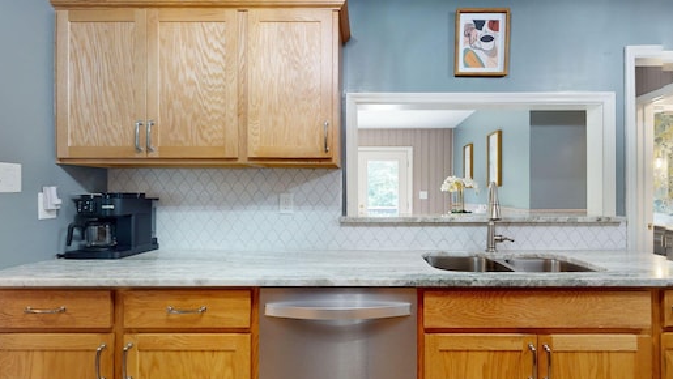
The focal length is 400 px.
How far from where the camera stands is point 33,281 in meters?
1.51

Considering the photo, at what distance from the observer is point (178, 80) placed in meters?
1.87

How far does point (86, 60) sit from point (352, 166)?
1319mm

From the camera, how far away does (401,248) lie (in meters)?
2.17

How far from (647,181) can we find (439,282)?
2.47 m

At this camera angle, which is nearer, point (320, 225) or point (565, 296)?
point (565, 296)

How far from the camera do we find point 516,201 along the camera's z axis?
343 cm

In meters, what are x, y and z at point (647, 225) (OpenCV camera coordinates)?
(2.48, 0.29, 3.00)

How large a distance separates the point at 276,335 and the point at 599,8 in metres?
2.34

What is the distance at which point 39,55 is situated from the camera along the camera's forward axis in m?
1.87

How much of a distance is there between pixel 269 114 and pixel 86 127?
825mm

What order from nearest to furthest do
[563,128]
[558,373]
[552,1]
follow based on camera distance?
[558,373]
[552,1]
[563,128]

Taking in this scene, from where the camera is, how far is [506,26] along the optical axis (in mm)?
2101

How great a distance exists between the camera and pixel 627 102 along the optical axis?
2.06 m

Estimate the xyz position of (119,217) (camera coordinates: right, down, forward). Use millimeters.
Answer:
(-1027, 135, 2005)

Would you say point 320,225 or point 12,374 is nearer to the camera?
point 12,374

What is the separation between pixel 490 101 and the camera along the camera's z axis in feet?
7.00

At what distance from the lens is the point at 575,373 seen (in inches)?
54.9

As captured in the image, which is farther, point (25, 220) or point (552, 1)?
point (552, 1)

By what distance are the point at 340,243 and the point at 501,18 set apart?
1.50 meters

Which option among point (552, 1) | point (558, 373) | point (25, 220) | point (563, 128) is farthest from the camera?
point (563, 128)

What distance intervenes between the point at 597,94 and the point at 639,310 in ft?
3.98

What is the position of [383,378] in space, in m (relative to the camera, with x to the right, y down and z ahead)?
(0.18, 0.69, 1.46)
